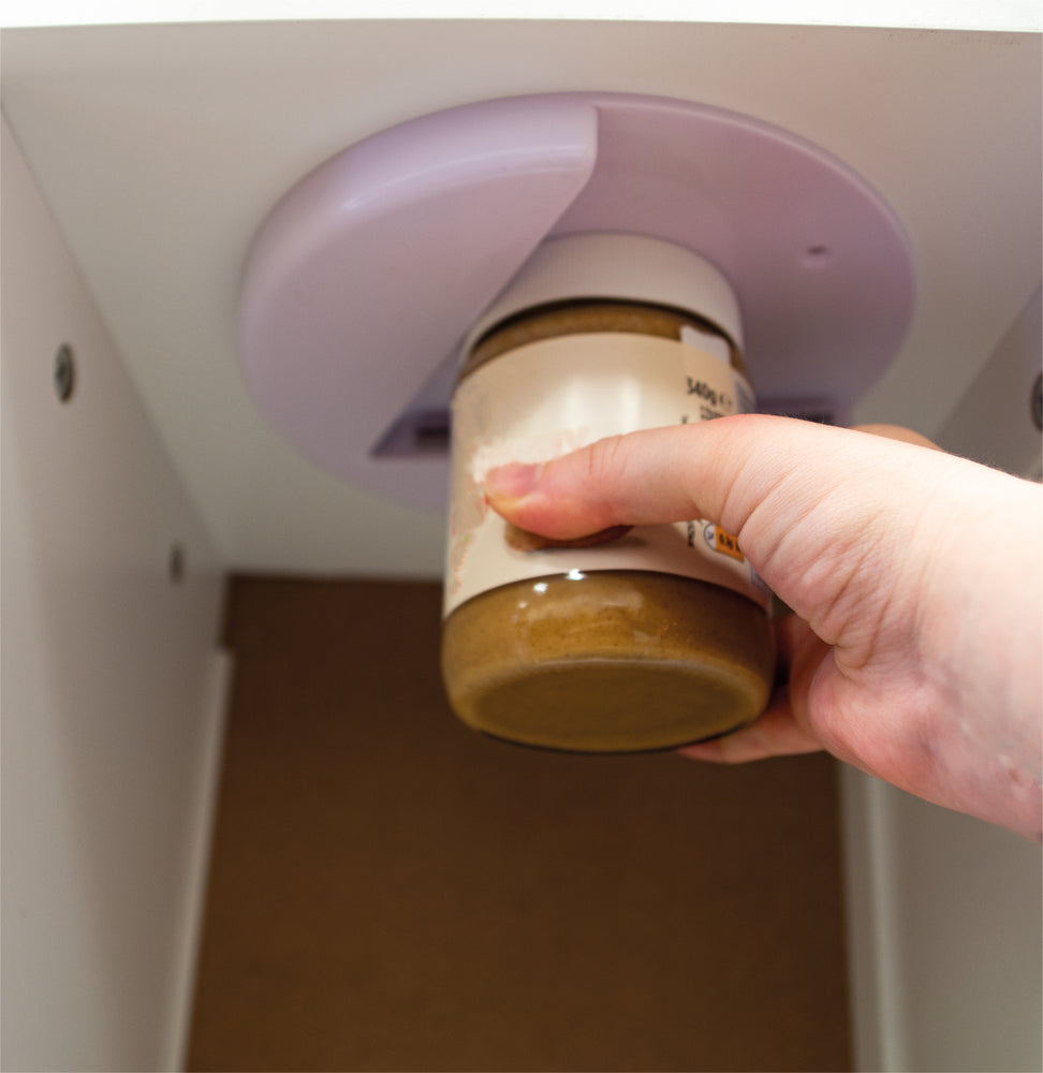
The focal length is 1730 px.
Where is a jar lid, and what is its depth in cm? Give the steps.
Position in the image: (616, 280)
Opposite edges: (511, 280), (730, 284)
Apparent size = sqrt((730 - 511)^2 + (284 - 280)^2) = 219 px
Actual size ≈ 5.3 cm
Distance = focal length * actual size / apparent size = 1730 * 5.3 / 219 = 41.9 cm
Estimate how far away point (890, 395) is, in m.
0.479
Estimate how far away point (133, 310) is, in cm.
45.1
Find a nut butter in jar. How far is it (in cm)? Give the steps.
Position in the image: (622, 587)
Opposite edges: (597, 235), (601, 750)
Apparent size = sqrt((601 - 597)^2 + (750 - 235)^2) = 515 px
Actual size ≈ 11.8 cm
Distance = focal length * actual size / apparent size = 1730 * 11.8 / 515 = 39.6 cm
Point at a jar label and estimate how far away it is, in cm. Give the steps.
Position in the image: (573, 419)
Opposite edges: (451, 509), (747, 390)
Apparent size = sqrt((747 - 451)^2 + (509 - 390)^2) = 319 px
Actual size ≈ 7.3 cm
Distance = focal length * actual size / apparent size = 1730 * 7.3 / 319 = 39.6 cm
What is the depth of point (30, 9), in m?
0.361
